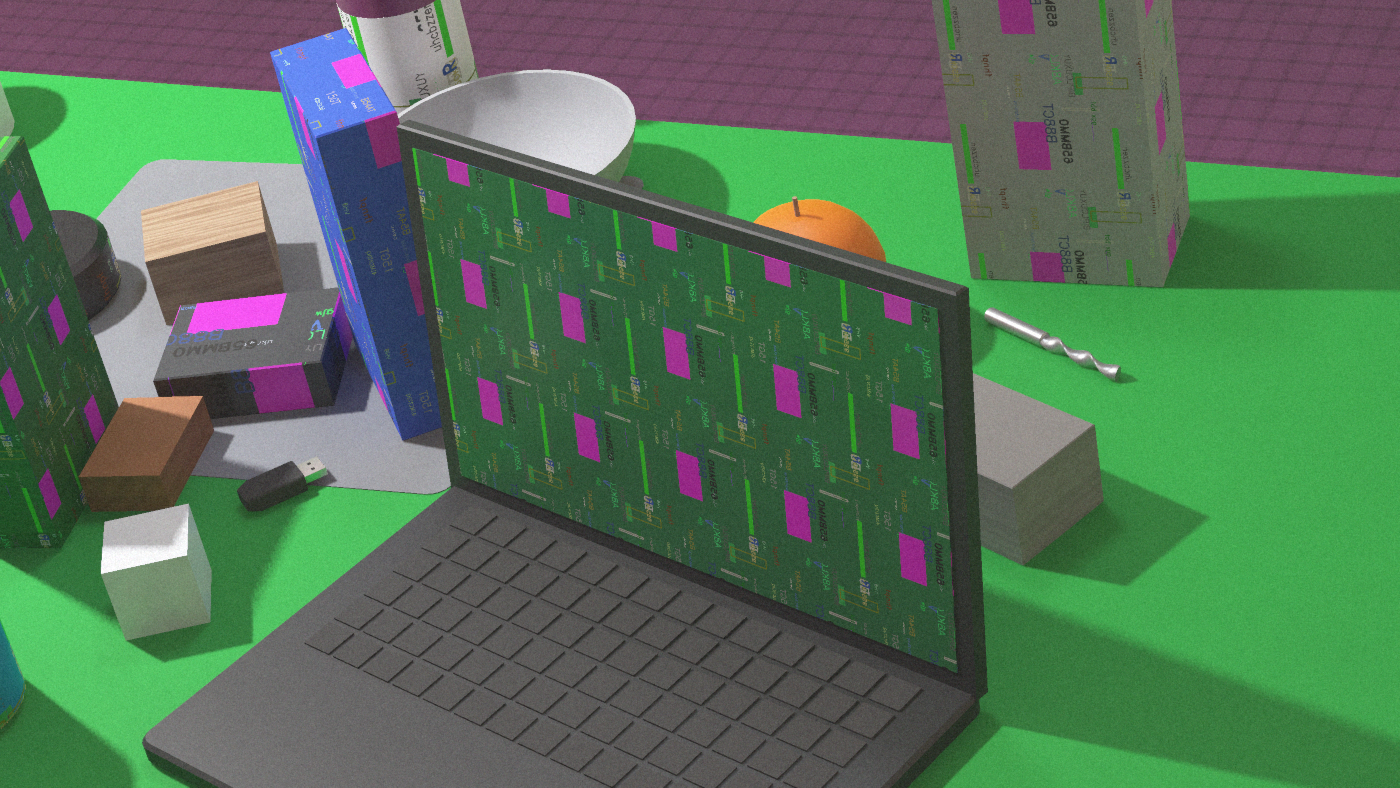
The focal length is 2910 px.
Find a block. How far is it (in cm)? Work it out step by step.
Pixel: (211, 249)
Opposite edges: (148, 269), (273, 235)
Size in the image = √((273 - 148)² + (269 - 235)²) = 130 px
Real size ≈ 6.9 cm
Depth = focal length · real size / size in the image = 2910 · 6.9 / 130 = 154.5 cm
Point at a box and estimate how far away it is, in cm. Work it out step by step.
Pixel: (363, 216)
Opposite edges: (320, 36), (434, 429)
Size in the image = √((434 - 320)² + (429 - 36)²) = 409 px
Real size ≈ 20.0 cm
Depth = focal length · real size / size in the image = 2910 · 20.0 / 409 = 142.3 cm
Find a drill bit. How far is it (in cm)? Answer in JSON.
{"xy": [1049, 342], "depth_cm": 140.4}
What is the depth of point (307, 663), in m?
1.290
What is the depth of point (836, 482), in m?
1.196
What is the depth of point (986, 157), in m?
1.422
